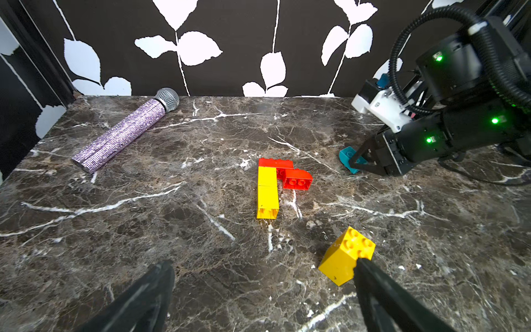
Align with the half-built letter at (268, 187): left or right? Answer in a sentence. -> The half-built letter at (268, 187) is positioned to the gripper's right.
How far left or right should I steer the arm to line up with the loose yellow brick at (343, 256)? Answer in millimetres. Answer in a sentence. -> Laterally, the loose yellow brick at (343, 256) lies away from the gripper tips by 92 millimetres to the right.
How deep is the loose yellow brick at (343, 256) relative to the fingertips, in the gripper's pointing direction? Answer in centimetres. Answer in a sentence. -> In the pointing direction, the distance still to close between the jaws and the loose yellow brick at (343, 256) is 7.7 centimetres.
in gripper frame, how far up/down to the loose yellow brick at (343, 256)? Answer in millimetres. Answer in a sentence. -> The up/down offset of the loose yellow brick at (343, 256) from the tool axis, in the tool frame, is 93 millimetres down.
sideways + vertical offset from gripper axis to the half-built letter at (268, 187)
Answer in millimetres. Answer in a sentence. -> The sideways and vertical offset from the gripper's axis to the half-built letter at (268, 187) is 13 millimetres to the right and 83 millimetres down.
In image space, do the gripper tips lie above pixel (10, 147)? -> No.
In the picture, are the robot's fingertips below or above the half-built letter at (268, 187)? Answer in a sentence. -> The robot's fingertips appear below the half-built letter at (268, 187) in the picture.
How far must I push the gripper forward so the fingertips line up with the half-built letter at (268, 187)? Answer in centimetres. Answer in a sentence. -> The fingertips would come level with the half-built letter at (268, 187) after a forward move of 18.9 centimetres.
